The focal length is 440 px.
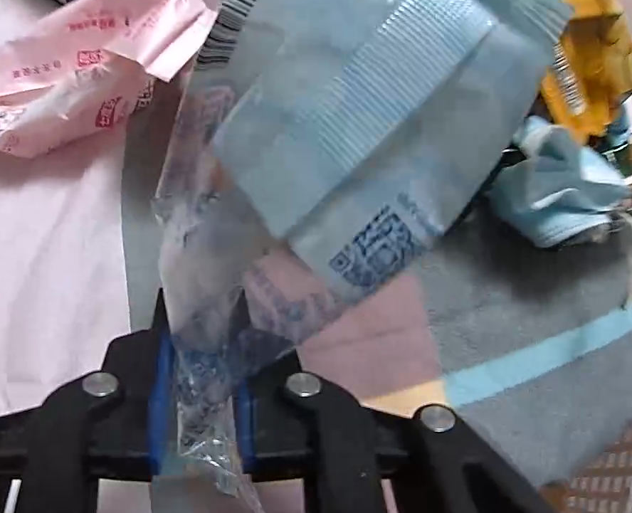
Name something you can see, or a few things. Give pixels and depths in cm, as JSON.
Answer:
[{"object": "pale blue crinkled plastic wrapper", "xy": [359, 77], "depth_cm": 6.1}, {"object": "pink wrapper", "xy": [81, 69], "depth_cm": 14.4}]

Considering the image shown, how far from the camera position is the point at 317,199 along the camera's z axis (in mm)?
66

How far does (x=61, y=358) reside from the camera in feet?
0.482

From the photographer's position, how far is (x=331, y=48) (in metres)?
0.062

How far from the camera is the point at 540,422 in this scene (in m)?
0.178

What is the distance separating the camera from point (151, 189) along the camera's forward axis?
18.1cm

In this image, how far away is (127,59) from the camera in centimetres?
13.1

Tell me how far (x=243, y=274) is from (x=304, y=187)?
0.066 ft

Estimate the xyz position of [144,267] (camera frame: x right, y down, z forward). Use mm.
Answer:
(-69, 6, 169)

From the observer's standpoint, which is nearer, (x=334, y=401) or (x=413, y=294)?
(x=334, y=401)

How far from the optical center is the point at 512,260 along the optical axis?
20.5 cm

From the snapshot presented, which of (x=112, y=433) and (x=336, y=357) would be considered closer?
(x=112, y=433)

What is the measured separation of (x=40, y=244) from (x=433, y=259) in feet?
0.572

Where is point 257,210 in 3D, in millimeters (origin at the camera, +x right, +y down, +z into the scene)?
(-9, -7, 69)

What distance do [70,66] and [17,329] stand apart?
0.384ft

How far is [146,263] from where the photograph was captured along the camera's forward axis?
16.9 cm

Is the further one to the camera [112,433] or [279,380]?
[279,380]

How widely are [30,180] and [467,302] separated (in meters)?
0.211
